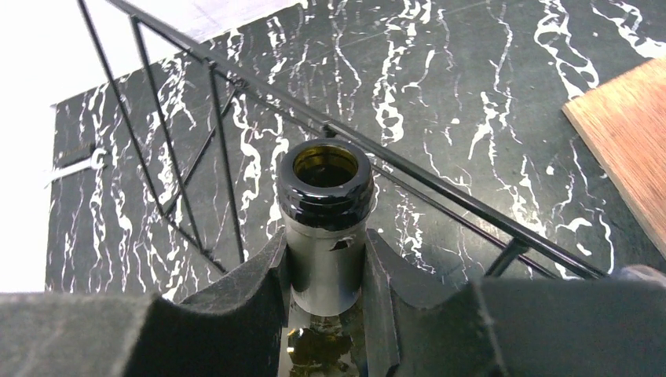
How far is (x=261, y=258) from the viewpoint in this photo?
0.105 meters

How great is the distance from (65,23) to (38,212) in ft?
1.053

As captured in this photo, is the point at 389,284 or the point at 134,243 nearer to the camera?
the point at 389,284

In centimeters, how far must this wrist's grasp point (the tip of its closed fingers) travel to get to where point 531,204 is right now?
21.8

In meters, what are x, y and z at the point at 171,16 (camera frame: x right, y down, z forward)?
(-0.202, -0.220, 0.421)

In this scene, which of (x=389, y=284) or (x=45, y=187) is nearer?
(x=389, y=284)

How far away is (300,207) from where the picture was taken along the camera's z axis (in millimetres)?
102

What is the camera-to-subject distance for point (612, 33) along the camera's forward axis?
28.2cm

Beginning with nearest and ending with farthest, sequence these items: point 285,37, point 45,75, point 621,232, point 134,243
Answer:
point 621,232 < point 285,37 < point 134,243 < point 45,75

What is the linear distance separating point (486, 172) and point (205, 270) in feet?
1.076

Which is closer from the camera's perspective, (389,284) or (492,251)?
(389,284)

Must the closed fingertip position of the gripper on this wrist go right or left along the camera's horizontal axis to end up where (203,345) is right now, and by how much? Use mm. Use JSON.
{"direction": "left", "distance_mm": 16}

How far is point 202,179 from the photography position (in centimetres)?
43.0

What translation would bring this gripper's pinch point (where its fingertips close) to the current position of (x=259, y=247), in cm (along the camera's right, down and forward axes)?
(-8.1, 4.3, 23.2)

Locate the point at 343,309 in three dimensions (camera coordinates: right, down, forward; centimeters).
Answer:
(0.4, 4.8, 13.9)

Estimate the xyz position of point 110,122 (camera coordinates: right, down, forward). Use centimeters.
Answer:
(-34.3, -10.7, 51.8)

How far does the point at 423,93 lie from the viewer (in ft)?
1.103

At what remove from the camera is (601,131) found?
263 mm

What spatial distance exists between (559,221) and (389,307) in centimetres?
26.3

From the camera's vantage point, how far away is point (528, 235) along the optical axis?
4.31 inches

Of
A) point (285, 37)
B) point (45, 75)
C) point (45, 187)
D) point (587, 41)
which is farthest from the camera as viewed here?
point (45, 187)

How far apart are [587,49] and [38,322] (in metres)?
0.378

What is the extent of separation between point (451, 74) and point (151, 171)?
0.401 m

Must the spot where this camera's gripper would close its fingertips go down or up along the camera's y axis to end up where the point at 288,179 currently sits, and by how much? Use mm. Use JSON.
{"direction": "up", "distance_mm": 23}

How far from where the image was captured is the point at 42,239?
54.2 cm

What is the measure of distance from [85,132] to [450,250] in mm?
572

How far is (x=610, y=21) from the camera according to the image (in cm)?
28.4
